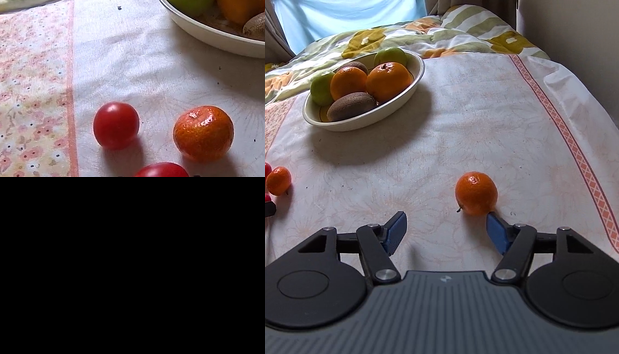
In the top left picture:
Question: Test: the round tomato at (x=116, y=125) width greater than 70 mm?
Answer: nope

